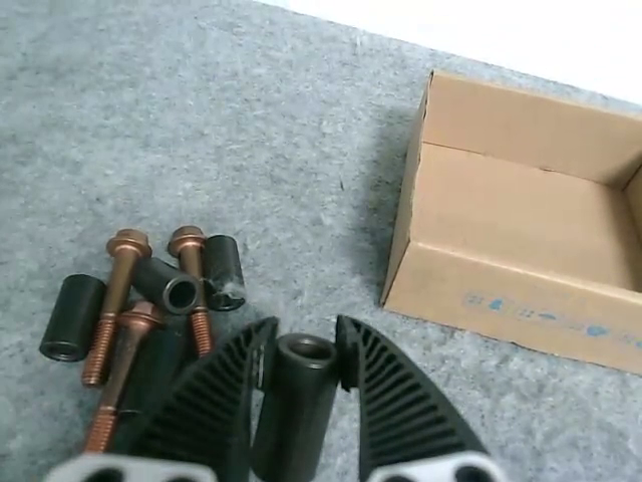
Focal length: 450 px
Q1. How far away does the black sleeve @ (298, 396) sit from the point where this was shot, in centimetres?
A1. 11.8

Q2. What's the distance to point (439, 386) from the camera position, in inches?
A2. 8.2

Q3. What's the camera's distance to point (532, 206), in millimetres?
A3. 295

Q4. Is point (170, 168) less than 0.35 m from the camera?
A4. yes

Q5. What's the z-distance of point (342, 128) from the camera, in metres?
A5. 0.327

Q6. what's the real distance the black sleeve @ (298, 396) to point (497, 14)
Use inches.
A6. 15.4

